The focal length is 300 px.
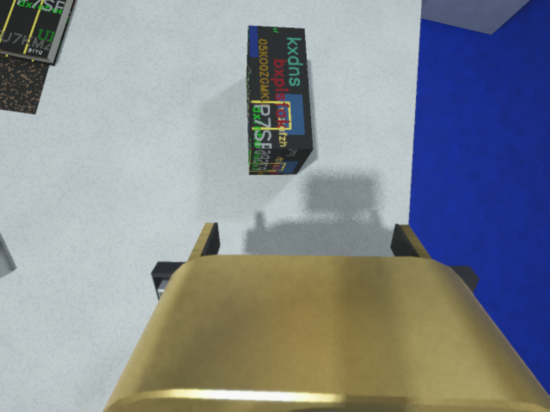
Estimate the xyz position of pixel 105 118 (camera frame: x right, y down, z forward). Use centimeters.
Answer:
(-15.6, -8.1, 27.2)

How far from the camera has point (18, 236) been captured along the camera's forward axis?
0.245 m

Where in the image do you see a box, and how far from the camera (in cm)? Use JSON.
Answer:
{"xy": [278, 100], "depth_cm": 22.1}

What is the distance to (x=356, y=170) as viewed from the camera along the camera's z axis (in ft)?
0.956

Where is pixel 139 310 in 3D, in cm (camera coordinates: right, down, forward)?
(-11.3, 8.7, 24.6)

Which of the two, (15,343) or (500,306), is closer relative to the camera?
(15,343)

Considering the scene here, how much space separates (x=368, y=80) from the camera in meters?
0.312

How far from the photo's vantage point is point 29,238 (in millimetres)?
246

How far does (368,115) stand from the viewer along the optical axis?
0.304 metres

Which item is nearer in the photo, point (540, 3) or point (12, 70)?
point (12, 70)

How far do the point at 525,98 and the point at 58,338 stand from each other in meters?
1.549

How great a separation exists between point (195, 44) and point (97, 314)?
10.45 inches

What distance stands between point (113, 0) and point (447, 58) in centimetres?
122.8

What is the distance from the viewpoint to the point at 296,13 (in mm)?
316

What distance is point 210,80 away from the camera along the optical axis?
0.291 meters

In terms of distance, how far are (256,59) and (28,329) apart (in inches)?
10.92

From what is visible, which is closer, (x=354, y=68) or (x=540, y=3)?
(x=354, y=68)

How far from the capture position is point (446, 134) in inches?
42.19
